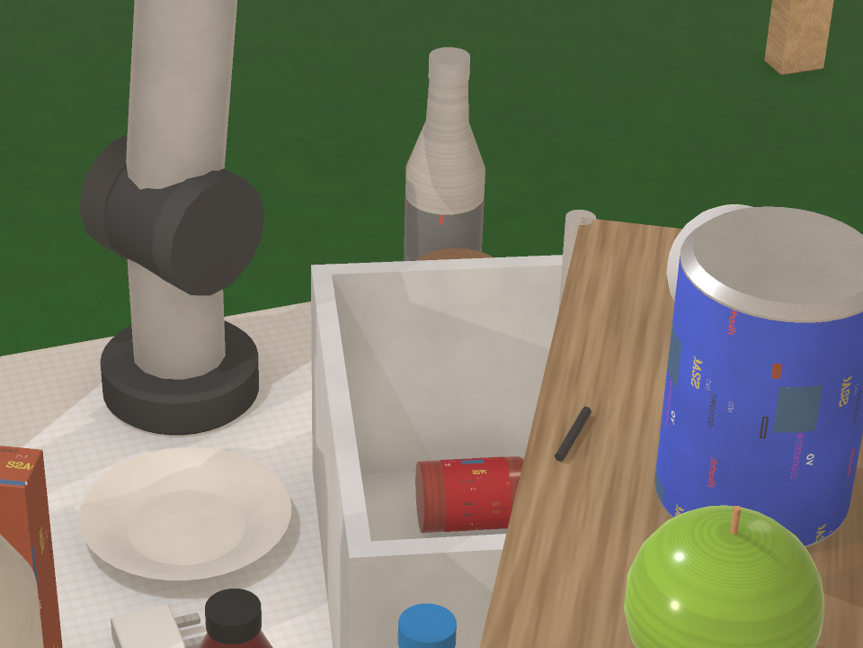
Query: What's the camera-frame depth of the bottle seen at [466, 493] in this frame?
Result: Looks like 4.3 feet.
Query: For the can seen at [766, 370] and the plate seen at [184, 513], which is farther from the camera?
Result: the plate
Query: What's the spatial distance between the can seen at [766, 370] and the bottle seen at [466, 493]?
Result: It comes to 2.1 feet.
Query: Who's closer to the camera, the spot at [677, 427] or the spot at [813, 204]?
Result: It looks like the spot at [677, 427] is nearer.
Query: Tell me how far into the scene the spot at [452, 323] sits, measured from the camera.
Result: About 4.4 feet.
